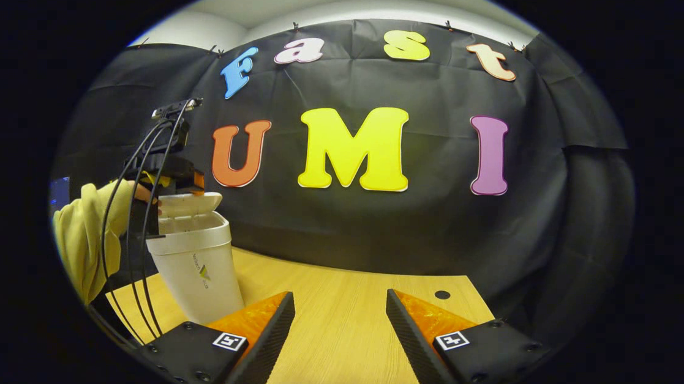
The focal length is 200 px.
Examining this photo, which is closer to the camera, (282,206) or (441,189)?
(441,189)

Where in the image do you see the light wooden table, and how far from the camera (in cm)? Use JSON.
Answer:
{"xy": [342, 335], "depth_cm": 33.9}

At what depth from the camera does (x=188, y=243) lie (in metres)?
0.285

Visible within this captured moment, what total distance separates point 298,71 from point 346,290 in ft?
3.125

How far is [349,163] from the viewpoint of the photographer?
0.613 metres

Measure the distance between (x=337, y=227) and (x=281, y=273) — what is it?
288 mm

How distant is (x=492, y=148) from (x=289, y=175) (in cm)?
70.5

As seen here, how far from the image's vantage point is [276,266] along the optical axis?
2.215ft

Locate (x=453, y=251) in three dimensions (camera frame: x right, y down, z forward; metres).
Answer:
(0.385, 0.225, 0.562)

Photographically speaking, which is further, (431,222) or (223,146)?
(223,146)

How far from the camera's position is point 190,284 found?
0.278 m

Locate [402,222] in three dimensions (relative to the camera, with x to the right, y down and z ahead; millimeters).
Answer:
(192, 107, 590)

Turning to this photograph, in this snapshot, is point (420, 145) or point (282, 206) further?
point (282, 206)

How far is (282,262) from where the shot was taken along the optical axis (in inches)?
28.46

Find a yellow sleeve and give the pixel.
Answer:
(81, 238)

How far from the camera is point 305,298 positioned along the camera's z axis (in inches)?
19.37

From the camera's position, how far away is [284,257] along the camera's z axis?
0.724m

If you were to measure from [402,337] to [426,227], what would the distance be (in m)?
0.545

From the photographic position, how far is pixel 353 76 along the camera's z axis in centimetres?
59.5

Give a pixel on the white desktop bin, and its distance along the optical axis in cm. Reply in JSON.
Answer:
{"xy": [197, 268], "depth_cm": 29.8}
